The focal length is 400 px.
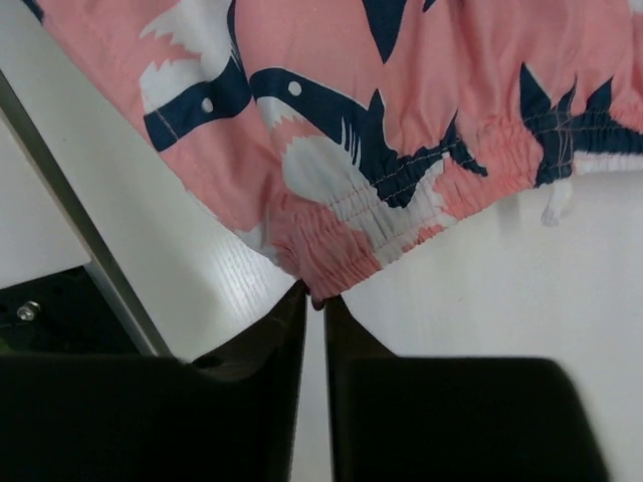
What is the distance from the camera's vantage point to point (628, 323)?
266mm

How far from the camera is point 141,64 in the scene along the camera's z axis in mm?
163

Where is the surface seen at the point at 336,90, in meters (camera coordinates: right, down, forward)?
(0.002, -0.065, 0.174)

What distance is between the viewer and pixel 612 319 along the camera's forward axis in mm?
265

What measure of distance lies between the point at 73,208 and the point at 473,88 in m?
0.222

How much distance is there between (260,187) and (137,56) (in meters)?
0.074

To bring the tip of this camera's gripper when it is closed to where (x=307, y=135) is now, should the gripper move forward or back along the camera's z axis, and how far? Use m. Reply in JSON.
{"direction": "forward", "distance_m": 0.025}

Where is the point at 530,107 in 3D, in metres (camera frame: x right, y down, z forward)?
(0.089, -0.058, 0.174)

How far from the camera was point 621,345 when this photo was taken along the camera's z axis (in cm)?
27.5

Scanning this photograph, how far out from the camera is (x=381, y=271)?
0.247 metres

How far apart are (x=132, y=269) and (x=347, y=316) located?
0.187 metres

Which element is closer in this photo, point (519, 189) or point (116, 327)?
point (519, 189)

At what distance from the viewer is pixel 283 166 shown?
0.174 metres

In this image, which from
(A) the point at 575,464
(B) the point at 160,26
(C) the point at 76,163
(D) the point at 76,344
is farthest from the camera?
(D) the point at 76,344

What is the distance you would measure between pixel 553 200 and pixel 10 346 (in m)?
0.345

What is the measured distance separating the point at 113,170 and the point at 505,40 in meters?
0.209

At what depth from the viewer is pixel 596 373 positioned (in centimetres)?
28.5

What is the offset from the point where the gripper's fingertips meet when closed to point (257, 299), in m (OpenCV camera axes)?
(-0.041, 0.021, 0.105)

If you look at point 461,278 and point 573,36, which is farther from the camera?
point 461,278

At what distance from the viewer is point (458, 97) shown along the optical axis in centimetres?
17.7

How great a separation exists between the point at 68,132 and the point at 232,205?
11.3 centimetres

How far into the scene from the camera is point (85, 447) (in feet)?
0.097

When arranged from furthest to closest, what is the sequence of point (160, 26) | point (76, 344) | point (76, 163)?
1. point (76, 344)
2. point (76, 163)
3. point (160, 26)

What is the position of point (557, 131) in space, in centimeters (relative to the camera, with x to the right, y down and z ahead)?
(10.2, -4.8, 17.6)

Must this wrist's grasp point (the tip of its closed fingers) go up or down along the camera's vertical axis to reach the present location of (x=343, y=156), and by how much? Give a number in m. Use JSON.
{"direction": "up", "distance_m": 0.056}

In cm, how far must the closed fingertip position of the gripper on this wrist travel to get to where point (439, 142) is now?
9.1

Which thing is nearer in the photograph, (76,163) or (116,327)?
(76,163)
